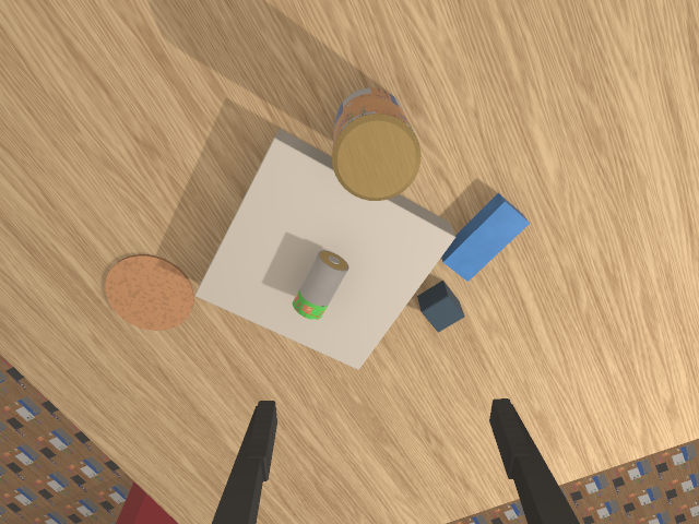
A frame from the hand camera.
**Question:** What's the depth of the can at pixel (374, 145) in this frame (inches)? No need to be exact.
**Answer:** The distance between the lens and the can at pixel (374, 145) is 15in.

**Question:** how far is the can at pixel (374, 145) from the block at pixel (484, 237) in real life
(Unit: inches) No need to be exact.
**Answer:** Between the block at pixel (484, 237) and the can at pixel (374, 145), the distance is 8in.

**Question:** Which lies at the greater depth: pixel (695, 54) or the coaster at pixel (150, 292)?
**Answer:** Looking at pixel (695, 54) and the coaster at pixel (150, 292), the one further back is the coaster at pixel (150, 292).

